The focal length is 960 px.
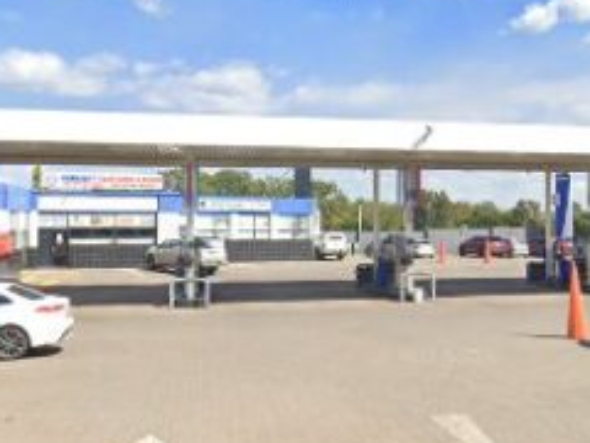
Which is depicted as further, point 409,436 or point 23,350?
point 23,350

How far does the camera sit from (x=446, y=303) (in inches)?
958

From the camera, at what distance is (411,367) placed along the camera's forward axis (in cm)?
1330

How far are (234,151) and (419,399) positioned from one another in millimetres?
15052

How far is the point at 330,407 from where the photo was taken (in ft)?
34.3

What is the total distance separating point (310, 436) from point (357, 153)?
16952 mm

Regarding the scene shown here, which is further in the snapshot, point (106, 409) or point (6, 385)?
point (6, 385)

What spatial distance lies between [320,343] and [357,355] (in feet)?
5.78

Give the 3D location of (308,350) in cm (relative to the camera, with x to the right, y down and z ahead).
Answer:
(23, 207, 1543)

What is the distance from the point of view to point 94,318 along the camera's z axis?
21508 mm

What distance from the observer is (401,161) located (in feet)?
91.4

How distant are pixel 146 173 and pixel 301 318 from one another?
125ft

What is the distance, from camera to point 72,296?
28160mm

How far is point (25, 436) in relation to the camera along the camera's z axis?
9306 millimetres

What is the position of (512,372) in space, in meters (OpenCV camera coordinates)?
(2.91, 2.02, 12.69)

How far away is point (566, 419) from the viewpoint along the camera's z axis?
9.52 m

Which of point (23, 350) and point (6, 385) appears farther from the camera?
point (23, 350)

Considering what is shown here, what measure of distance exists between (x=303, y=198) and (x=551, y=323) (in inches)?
1809

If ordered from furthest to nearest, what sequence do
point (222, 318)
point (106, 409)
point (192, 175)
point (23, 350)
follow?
point (192, 175) → point (222, 318) → point (23, 350) → point (106, 409)

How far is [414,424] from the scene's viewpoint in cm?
943

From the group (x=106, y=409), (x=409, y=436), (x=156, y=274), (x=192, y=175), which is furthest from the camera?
(x=156, y=274)

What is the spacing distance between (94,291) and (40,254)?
22099 millimetres

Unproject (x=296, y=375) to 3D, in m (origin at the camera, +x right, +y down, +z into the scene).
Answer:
(0.03, 2.04, 12.83)
